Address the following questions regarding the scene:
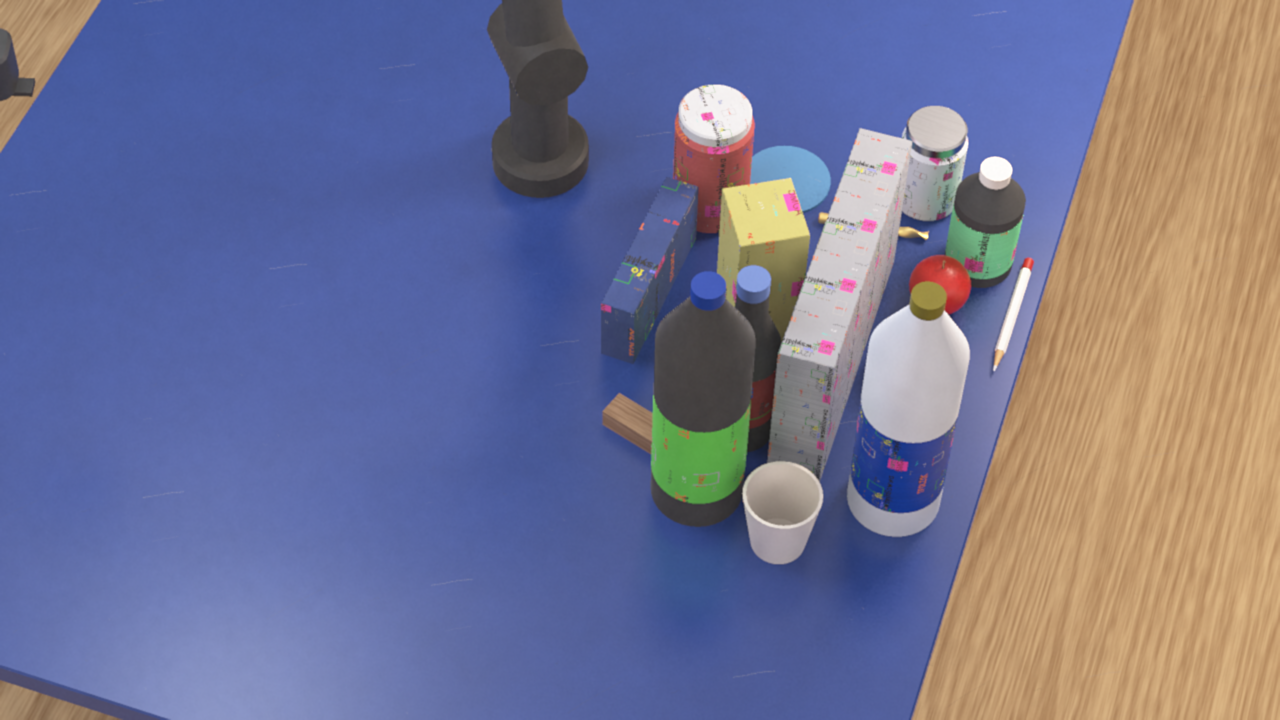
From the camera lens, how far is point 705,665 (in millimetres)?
2224

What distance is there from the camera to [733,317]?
211.7 centimetres

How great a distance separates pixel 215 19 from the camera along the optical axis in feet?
8.838

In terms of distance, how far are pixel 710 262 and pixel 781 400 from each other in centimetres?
28.4

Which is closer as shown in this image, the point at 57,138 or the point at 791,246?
the point at 791,246

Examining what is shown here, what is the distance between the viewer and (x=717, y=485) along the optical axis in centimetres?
226.1

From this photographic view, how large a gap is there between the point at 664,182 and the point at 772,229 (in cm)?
22.1

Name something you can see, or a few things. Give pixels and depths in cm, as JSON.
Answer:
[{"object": "jar", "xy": [713, 147], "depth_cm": 241.7}, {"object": "pencil", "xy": [1013, 310], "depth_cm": 245.7}]

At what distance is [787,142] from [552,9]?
0.353 meters

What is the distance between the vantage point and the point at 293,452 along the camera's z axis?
7.729 ft

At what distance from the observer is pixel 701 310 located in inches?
82.40

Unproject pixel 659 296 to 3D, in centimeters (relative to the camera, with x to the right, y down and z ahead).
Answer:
(1.9, -6.3, 243.9)

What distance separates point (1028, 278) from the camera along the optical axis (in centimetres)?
248.7

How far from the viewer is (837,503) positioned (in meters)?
2.330

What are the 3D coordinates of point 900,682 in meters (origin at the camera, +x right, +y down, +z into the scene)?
(0.234, 0.290, 2.216)

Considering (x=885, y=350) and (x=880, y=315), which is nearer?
(x=885, y=350)

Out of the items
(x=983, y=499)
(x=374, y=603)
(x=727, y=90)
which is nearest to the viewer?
(x=374, y=603)

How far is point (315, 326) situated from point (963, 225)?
64.9 centimetres
